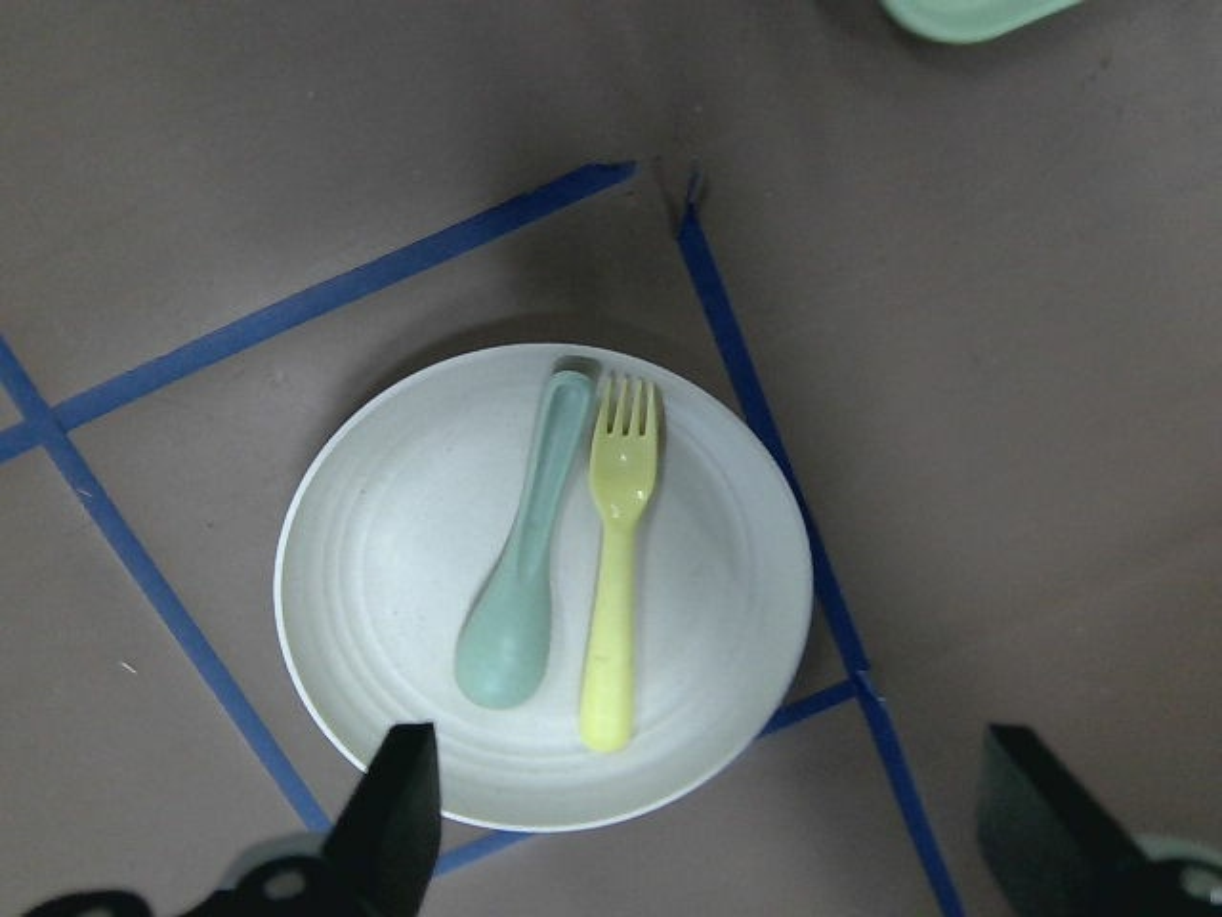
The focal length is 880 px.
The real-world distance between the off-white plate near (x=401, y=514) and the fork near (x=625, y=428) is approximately 8.5 centimeters.
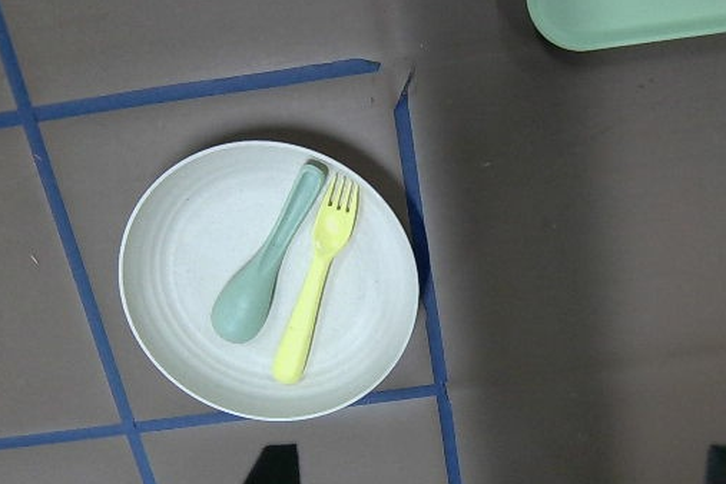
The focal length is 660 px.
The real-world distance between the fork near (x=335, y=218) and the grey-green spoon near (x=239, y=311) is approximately 9.7 centimeters.
